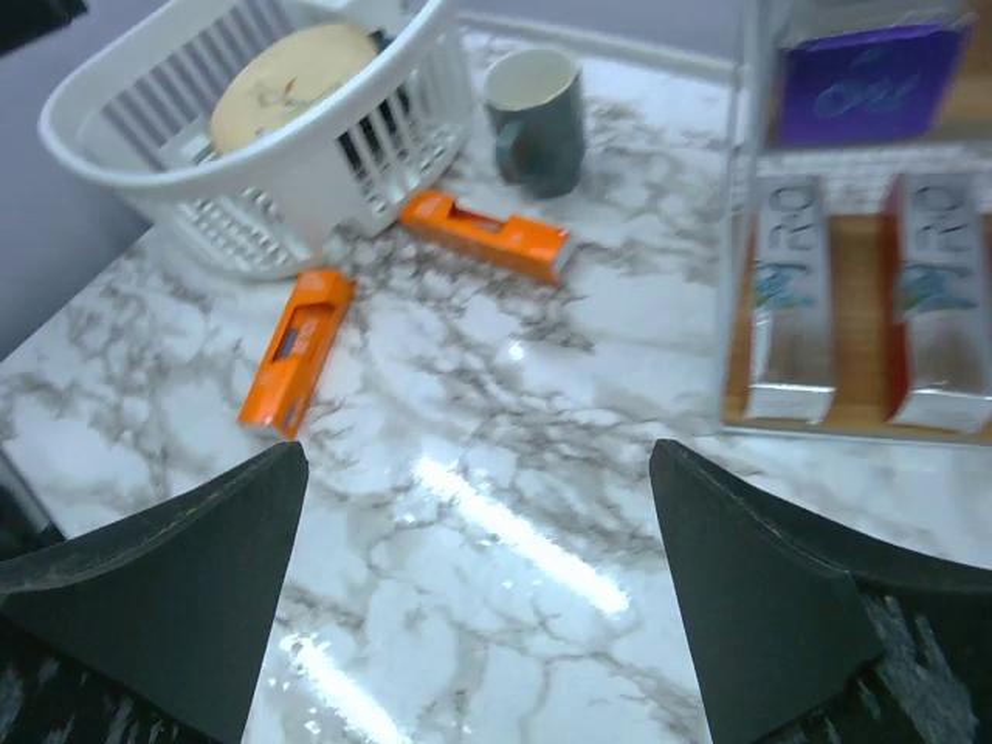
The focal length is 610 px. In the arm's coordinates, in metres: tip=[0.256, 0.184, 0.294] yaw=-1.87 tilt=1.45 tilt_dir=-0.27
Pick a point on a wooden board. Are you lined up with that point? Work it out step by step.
Wooden board: at (859, 321)
Spot straight below the gripper: (592, 645)
Offset right in the image ≈ 0.209 m
Offset up in the image ≈ 0.198 m
Image right, in the arm's axes = (cos(yaw), sin(yaw)) = (cos(-1.87), sin(-1.87)) = (-0.295, -0.956)
Image up, in the arm's axes = (-sin(yaw), cos(yaw)) = (0.956, -0.295)
Move = offset right × image right + offset up × image up = 0.209 × (-0.295, -0.956) + 0.198 × (0.956, -0.295) = (0.128, -0.258) m
Target = tip + move = (0.256, 0.184) + (0.128, -0.258) = (0.384, -0.074) m
Distance to move = √(0.128² + (-0.258)²) = 0.288 m
Lined up (within 0.02 m)? 0.288 ≥ 0.02, so no
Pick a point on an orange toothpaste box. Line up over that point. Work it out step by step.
Orange toothpaste box: at (276, 402)
Spot straight below the gripper: (592, 645)
Offset right in the image ≈ -0.233 m
Offset up in the image ≈ 0.186 m
Image right, in the arm's axes = (cos(yaw), sin(yaw)) = (cos(-1.87), sin(-1.87)) = (-0.295, -0.956)
Image up, in the arm's axes = (-sin(yaw), cos(yaw)) = (0.956, -0.295)
Move = offset right × image right + offset up × image up = -0.233 × (-0.295, -0.956) + 0.186 × (0.956, -0.295) = (0.247, 0.168) m
Target = tip + move = (0.256, 0.184) + (0.247, 0.168) = (0.503, 0.352) m
Distance to move = √(0.247² + 0.168²) = 0.299 m
Lined up already (within 0.02 m)? 0.299 ≥ 0.02, so no
